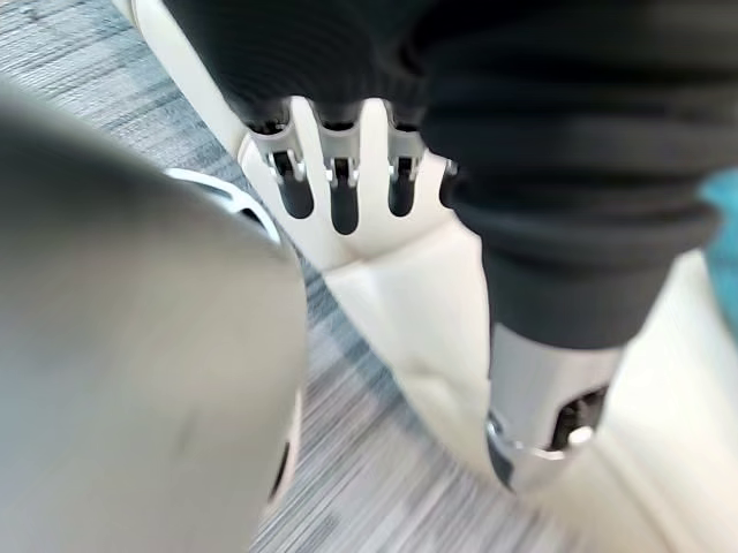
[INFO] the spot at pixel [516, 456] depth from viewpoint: 8.1 cm.
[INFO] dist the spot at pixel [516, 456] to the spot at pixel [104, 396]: 13.6 cm.
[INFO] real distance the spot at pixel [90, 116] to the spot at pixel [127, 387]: 57.8 cm.
